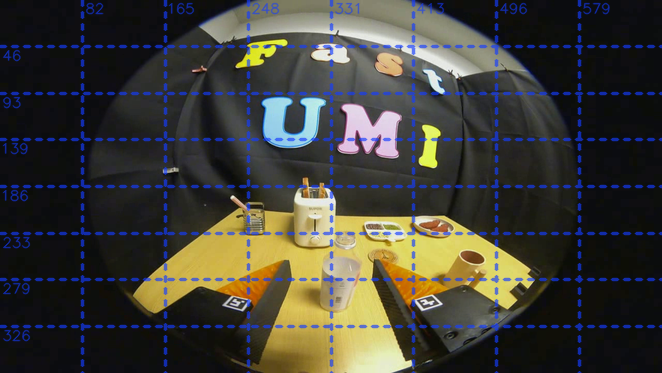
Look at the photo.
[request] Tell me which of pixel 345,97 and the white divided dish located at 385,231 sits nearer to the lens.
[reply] white divided dish located at 385,231
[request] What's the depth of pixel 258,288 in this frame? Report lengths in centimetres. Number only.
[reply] 9.0
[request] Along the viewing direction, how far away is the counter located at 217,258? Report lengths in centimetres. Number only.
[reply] 32.7
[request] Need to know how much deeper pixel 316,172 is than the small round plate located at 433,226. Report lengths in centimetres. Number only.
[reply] 17.2
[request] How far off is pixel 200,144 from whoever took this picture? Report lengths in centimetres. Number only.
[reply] 62.1
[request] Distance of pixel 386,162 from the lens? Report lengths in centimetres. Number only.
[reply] 87.9
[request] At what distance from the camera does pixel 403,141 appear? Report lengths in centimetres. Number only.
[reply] 87.7
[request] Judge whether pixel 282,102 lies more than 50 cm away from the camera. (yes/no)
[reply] yes
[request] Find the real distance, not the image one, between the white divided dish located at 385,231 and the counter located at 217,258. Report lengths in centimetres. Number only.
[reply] 56.4
